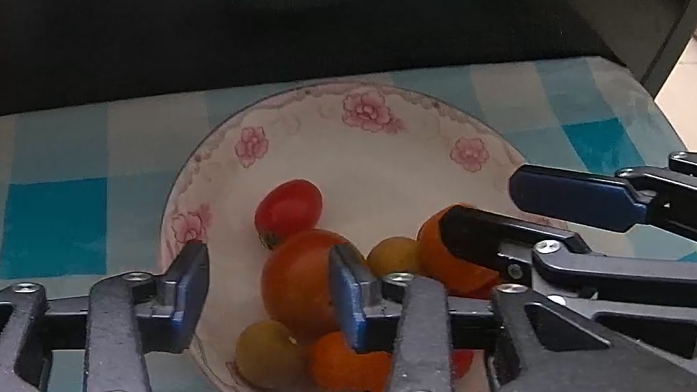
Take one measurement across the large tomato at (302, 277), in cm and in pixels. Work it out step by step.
Actual size: about 4.1 cm
Edge pixels: (295, 337), (309, 229)
Size in the image = sqrt((309 - 295)^2 + (337 - 229)^2) = 109 px
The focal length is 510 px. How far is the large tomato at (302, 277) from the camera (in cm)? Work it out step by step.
Distance from the camera = focal length * actual size / size in the image = 510 * 4.1 / 109 = 19.2 cm
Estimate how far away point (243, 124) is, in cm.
24.8
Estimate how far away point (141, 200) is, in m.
0.251
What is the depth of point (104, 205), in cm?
24.7
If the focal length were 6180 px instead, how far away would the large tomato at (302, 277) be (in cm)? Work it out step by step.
Distance from the camera = focal length * actual size / size in the image = 6180 * 4.1 / 109 = 232.5 cm
